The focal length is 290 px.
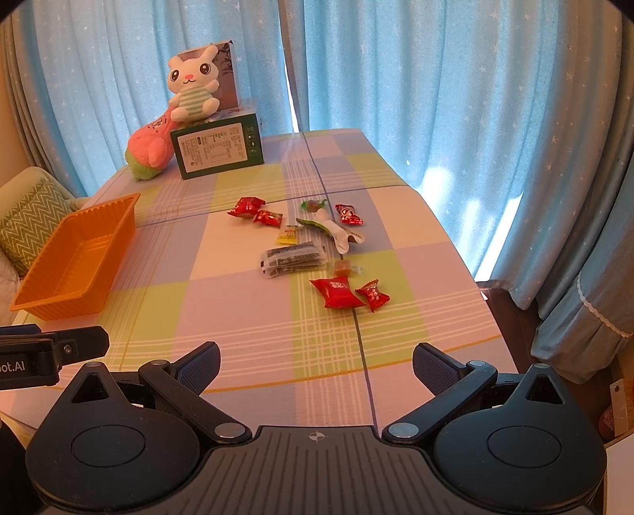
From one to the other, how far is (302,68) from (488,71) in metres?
0.571

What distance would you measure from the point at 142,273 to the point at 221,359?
0.749ft

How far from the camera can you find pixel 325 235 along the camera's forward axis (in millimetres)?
455

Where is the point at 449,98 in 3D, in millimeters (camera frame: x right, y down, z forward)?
(416, -551, 743)

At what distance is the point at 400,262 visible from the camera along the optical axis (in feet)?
1.315

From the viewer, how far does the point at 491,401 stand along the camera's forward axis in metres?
0.075

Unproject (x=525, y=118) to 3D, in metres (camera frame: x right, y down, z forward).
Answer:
(0.652, -0.487, 0.658)

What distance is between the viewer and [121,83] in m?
0.767

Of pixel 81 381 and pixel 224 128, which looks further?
pixel 224 128

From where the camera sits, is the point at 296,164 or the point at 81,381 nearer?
the point at 81,381

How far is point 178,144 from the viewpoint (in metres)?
0.586

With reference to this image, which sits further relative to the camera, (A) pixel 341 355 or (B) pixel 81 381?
(A) pixel 341 355

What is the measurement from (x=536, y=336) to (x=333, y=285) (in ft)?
4.179

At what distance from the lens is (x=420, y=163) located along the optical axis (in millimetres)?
913

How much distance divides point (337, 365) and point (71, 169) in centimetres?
168.6

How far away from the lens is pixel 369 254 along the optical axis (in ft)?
1.373

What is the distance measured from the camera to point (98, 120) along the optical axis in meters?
0.916
